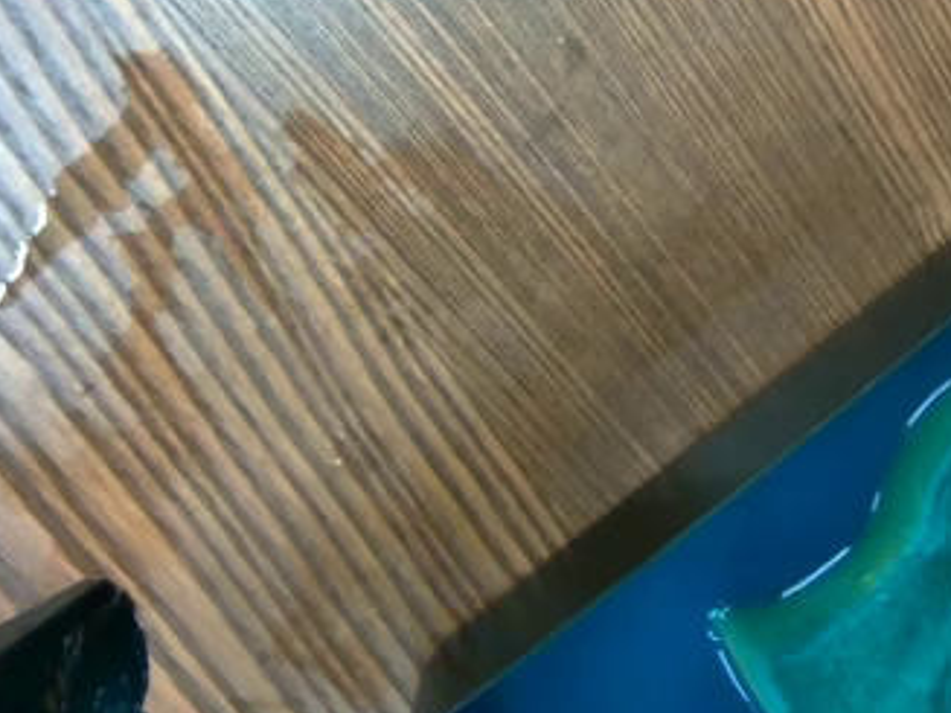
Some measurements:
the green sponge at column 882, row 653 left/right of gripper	right
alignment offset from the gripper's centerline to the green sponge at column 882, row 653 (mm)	right by 72 and down by 110
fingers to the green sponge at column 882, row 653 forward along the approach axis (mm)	100
